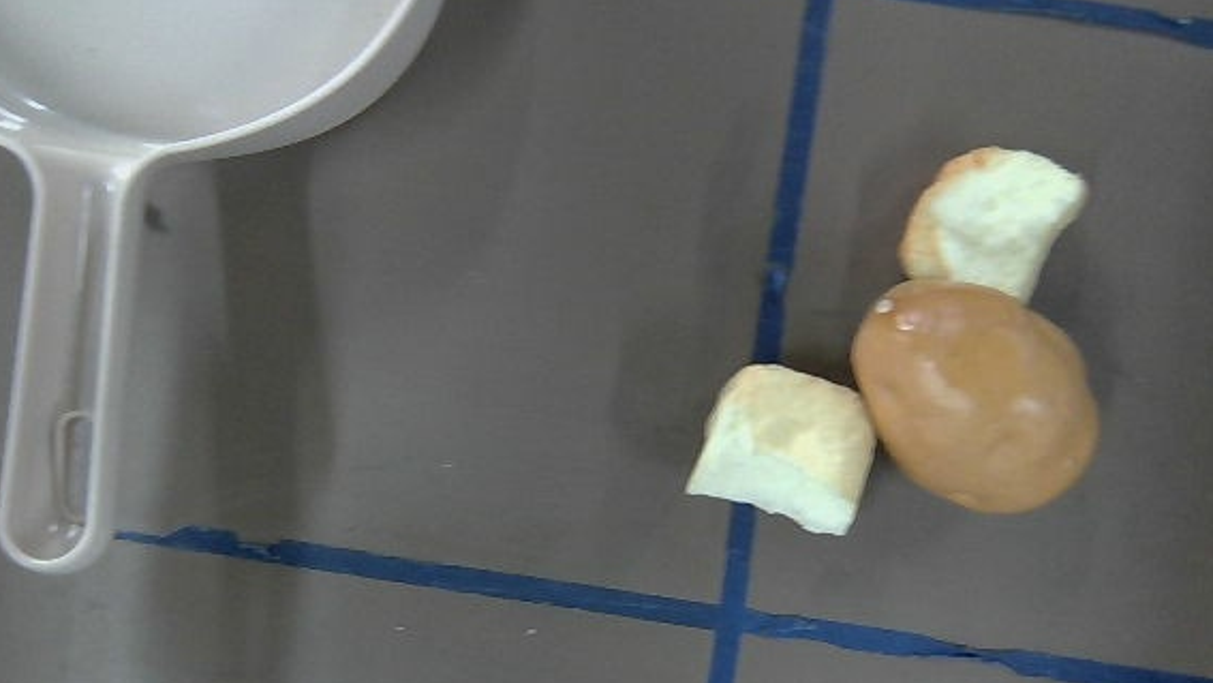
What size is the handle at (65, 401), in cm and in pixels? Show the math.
Physical size ~ 13.3 cm
Edge pixels: (52, 569), (85, 155)
Apparent size = sqrt((85 - 52)**2 + (569 - 155)**2) = 415 px
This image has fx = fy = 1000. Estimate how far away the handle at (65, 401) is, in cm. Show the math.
Distance from the camera = focal length * physical size / apparent size = 1000 * 13.3 / 415 = 32.0 cm
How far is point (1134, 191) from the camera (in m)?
0.336
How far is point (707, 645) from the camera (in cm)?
36.7
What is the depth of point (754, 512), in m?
0.360
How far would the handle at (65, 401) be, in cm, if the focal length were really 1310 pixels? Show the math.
Distance from the camera = focal length * physical size / apparent size = 1310 * 13.3 / 415 = 42.0 cm
